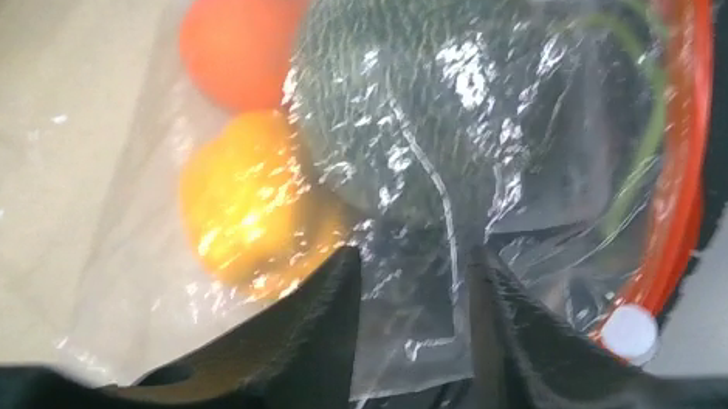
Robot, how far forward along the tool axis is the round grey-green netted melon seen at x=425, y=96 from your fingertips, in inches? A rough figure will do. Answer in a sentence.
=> The fingertips would come level with the round grey-green netted melon seen at x=425, y=96 after a forward move of 3in.
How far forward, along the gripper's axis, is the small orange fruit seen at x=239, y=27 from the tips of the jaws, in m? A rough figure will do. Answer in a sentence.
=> The approach-axis offset between the TCP and the small orange fruit seen at x=239, y=27 is 0.15m.
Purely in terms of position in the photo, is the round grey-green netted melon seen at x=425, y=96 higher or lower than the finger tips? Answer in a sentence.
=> The round grey-green netted melon seen at x=425, y=96 is higher in the photo.
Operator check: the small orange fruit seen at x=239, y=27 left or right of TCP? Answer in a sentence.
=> Horizontally, the small orange fruit seen at x=239, y=27 is offset from the gripper to the left.
